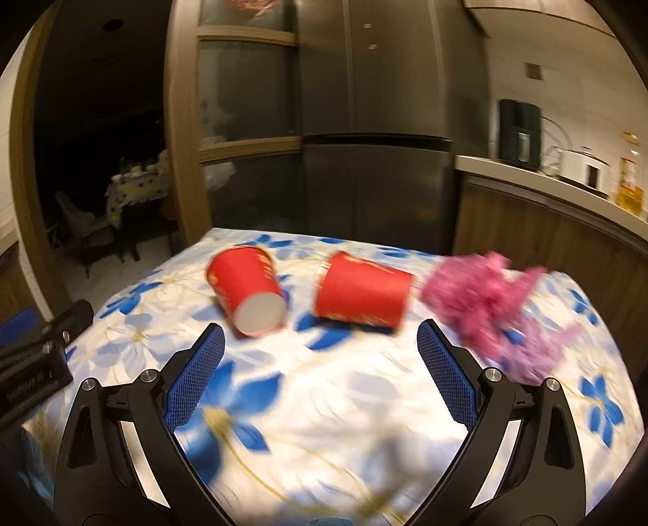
[request] Of the two, the point at (444, 250) and the point at (393, 319), which is closest to the camera?
(1) the point at (444, 250) (2) the point at (393, 319)
[reply] (2)
[request] Find which of the point at (195, 91) and the point at (151, 81) lies farther from the camera.
(1) the point at (151, 81) (2) the point at (195, 91)
[reply] (1)
[request] Could you estimate how far the point at (448, 67) is from the camera?
(1) 20.3 inches (2) 31.6 inches (3) 8.4 inches (4) 13.1 inches
[reply] (1)
[request] hey which is further back, the point at (328, 150) or the point at (325, 433)
(1) the point at (325, 433) (2) the point at (328, 150)
[reply] (2)
[request] If I drew a straight line from the point at (195, 91) to the point at (325, 433), how long would it be?
(1) 66.2 inches (2) 44.4 inches
[reply] (2)
